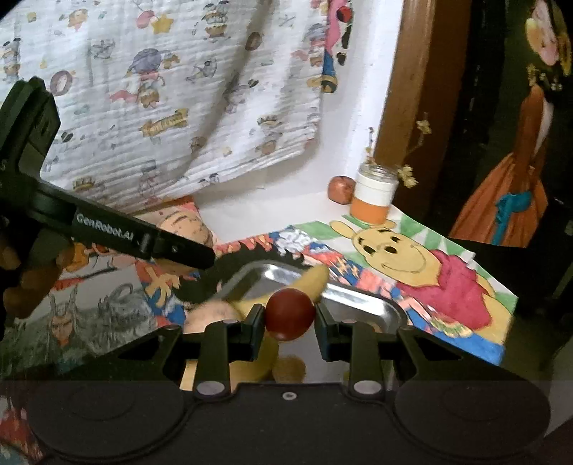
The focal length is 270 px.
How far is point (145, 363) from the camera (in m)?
0.061
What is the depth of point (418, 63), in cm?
39.8
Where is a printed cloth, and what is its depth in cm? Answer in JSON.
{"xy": [172, 89], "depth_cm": 29.3}
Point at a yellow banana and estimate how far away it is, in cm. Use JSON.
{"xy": [311, 281], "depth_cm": 28.2}
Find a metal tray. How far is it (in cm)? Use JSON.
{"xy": [362, 297], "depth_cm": 30.4}
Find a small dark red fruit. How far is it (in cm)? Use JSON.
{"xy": [290, 314], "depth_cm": 12.9}
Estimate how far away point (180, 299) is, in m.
0.275
